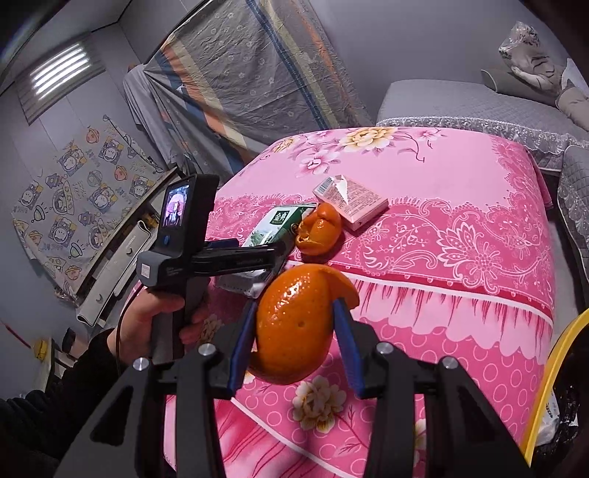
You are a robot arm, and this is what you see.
Figure out the depth difference between the pink floral bed @ (460, 293) and the closer curled orange peel @ (294, 324)
A rough figure will do.
6 cm
Figure out the depth difference between point (148, 141) and the closer point (288, 367)
A rough figure will do.
188 cm
Figure out the depth difference between point (296, 201) and the closer point (359, 222)
A rough figure will do.
11 cm
Figure out the depth difference between point (178, 124) and the closer point (471, 180)
A rough figure will do.
146 cm
Check: point (143, 157) nearer than 400 cm to camera?
yes
What distance separates the curled orange peel @ (294, 324) from the pink floral bed @ (460, 293)? A rough figure will do.
16 cm
From point (143, 157), how far is point (471, 180)? A rough figure will do.
276 cm
